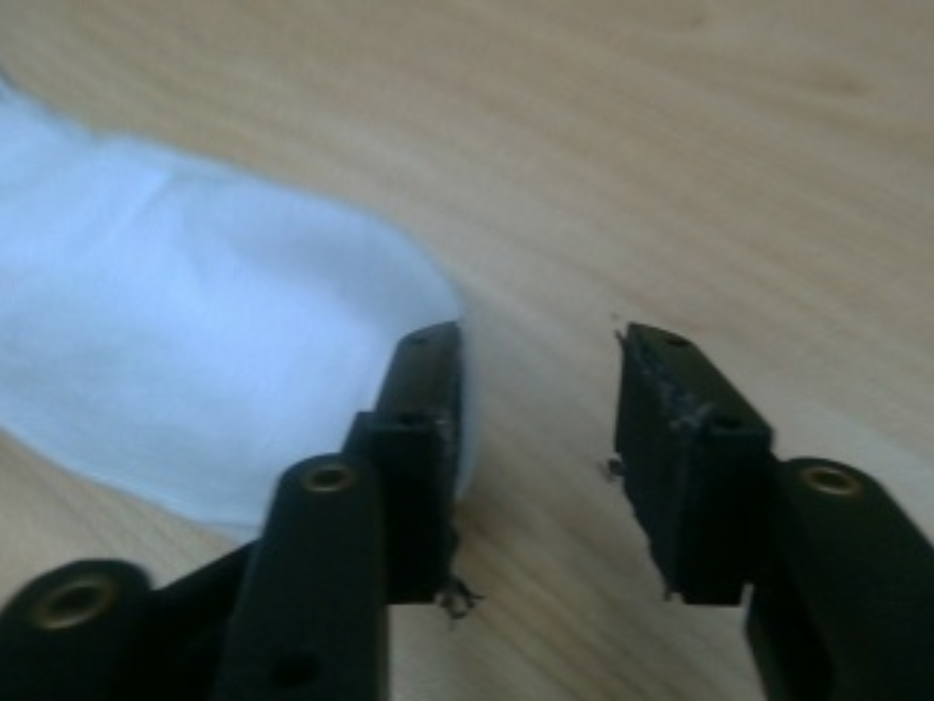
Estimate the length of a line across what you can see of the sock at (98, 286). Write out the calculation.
Actual size ≈ 8.6 cm
Edge pixels: (22, 438), (169, 146)
Apparent size = sqrt((169 - 22)^2 + (438 - 146)^2) = 327 px
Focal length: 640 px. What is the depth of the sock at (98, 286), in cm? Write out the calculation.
Depth = focal length * actual size / apparent size = 640 * 8.6 / 327 = 16.8 cm
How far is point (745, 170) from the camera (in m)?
0.172
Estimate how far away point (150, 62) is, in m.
0.194
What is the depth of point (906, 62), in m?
0.186
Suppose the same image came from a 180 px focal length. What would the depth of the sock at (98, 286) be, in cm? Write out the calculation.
Depth = focal length * actual size / apparent size = 180 * 8.6 / 327 = 4.7 cm
